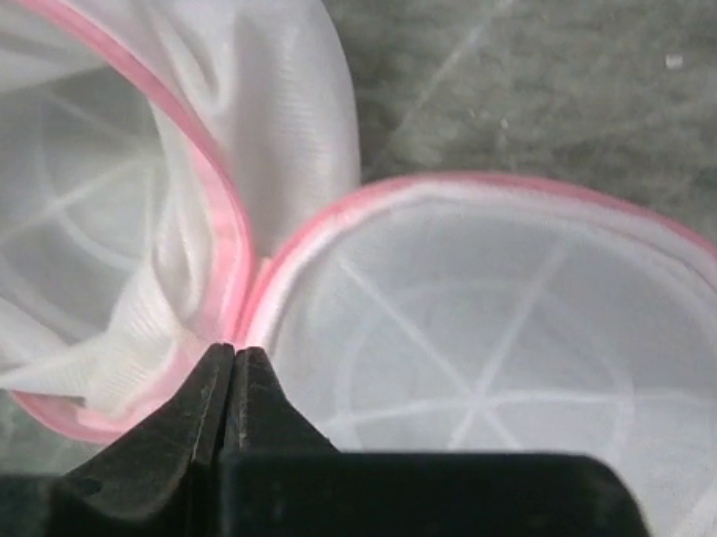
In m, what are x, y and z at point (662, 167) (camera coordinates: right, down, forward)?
(0.088, -0.030, 0.214)

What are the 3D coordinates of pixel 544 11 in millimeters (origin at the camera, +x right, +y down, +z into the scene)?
(55, -77, 214)

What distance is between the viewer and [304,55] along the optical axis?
0.622ft

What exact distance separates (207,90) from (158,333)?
0.077 metres

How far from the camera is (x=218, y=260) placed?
20.2 cm

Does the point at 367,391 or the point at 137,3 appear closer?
the point at 137,3

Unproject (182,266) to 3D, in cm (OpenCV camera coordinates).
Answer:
(-5.5, 0.0, 20.5)

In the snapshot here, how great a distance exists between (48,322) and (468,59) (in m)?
0.169

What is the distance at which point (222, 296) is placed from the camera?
205mm

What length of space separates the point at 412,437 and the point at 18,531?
20.9 centimetres

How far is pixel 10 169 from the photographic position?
0.235 m

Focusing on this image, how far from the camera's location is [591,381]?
217 millimetres

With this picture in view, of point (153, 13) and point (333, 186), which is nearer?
point (153, 13)

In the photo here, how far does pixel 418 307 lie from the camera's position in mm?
216

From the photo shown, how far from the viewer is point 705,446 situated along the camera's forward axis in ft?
0.689

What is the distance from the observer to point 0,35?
0.193 m

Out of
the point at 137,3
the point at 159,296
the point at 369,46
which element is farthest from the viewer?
the point at 369,46

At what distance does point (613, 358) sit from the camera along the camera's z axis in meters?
0.212

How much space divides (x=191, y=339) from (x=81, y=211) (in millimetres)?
78

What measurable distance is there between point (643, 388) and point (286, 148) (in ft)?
0.414

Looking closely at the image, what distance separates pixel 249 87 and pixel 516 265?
0.092 m

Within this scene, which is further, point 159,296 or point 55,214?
point 55,214

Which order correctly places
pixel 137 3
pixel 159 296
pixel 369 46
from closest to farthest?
1. pixel 137 3
2. pixel 159 296
3. pixel 369 46
